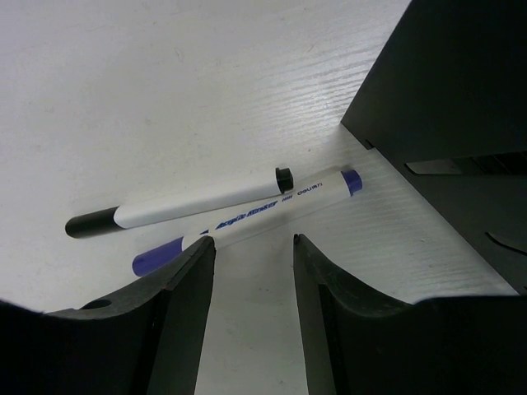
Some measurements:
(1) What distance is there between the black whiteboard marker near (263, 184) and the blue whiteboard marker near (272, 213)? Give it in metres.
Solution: Approx. 0.016 meters.
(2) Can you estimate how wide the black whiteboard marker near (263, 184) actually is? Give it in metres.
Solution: Approx. 0.011 meters.
